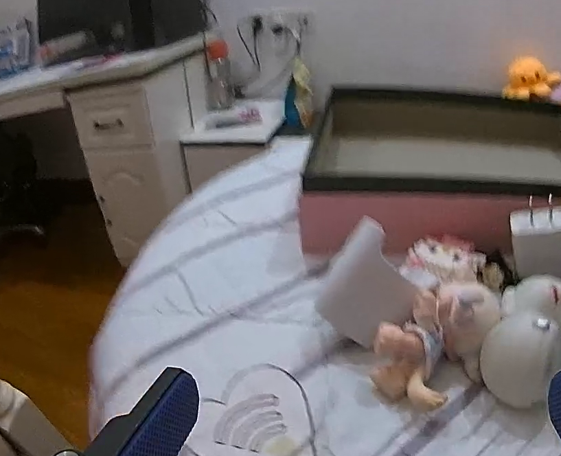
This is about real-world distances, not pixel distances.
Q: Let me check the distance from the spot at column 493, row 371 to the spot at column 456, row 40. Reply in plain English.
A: Roughly 141 cm.
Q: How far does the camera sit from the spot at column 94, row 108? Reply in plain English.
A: It's 117 cm away.
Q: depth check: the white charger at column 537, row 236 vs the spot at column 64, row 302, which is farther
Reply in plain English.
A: I think the spot at column 64, row 302.
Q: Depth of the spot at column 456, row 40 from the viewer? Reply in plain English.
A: 127 cm from the camera.
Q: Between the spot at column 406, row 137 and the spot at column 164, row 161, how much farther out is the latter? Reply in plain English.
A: 82 cm farther.
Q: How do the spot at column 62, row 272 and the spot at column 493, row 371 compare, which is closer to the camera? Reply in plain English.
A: Should be the spot at column 493, row 371.
